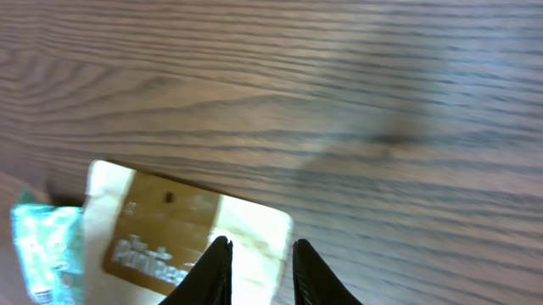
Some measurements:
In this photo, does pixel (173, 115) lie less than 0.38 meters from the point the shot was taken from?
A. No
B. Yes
B.
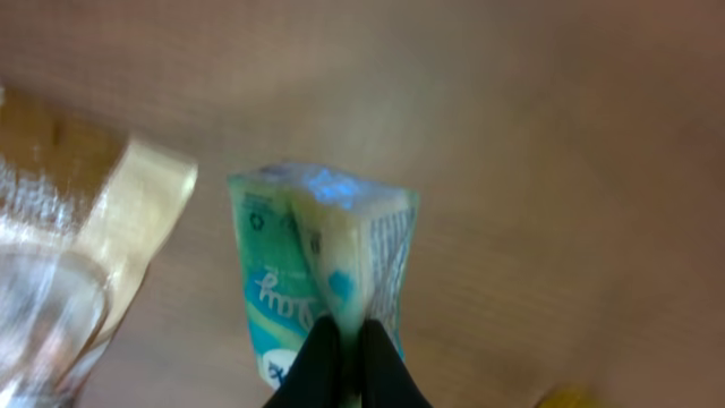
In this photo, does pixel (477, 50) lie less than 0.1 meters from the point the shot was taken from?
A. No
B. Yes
A.
